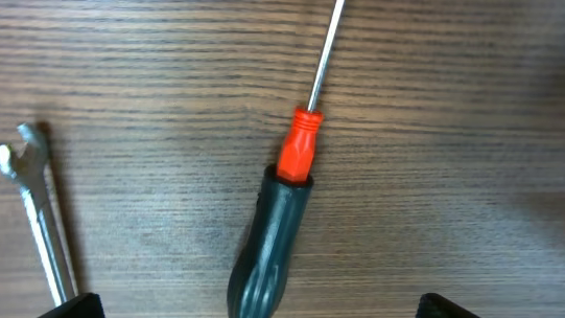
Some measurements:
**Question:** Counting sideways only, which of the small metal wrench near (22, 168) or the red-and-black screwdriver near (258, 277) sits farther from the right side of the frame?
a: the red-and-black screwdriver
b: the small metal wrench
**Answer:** b

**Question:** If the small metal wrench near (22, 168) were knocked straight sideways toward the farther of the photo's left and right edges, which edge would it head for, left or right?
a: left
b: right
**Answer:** b

